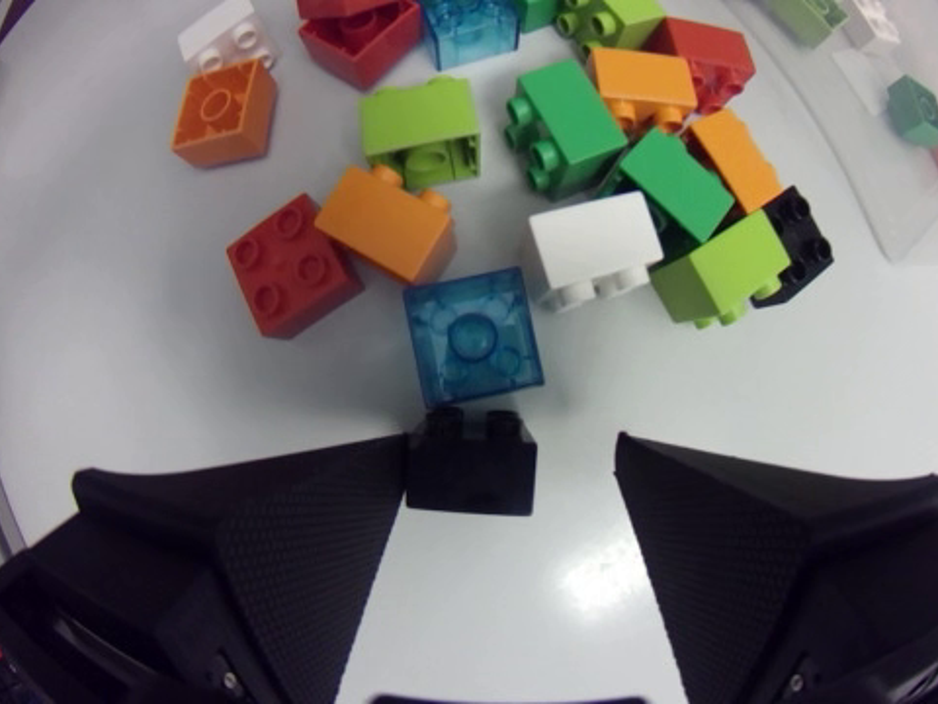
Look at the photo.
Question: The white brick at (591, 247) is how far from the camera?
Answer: approx. 0.109 meters

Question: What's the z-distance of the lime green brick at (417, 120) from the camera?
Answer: approx. 0.107 meters

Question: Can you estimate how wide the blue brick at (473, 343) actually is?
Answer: approx. 0.031 meters

